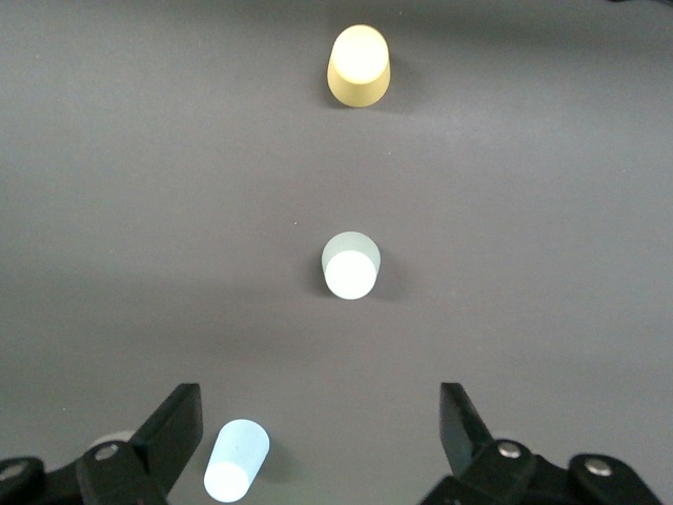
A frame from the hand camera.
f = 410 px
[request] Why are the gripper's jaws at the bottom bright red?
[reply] They aren't red; they're black.
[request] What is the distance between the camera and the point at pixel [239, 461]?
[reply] approx. 51.5 cm
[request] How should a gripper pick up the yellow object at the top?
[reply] Close the jaws gently around its sides and lift it straight up.
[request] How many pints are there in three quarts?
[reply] Six pints.
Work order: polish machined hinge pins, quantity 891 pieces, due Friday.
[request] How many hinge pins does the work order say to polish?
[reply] The work order calls for 891 pieces.
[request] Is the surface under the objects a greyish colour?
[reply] Yes, it's grey.
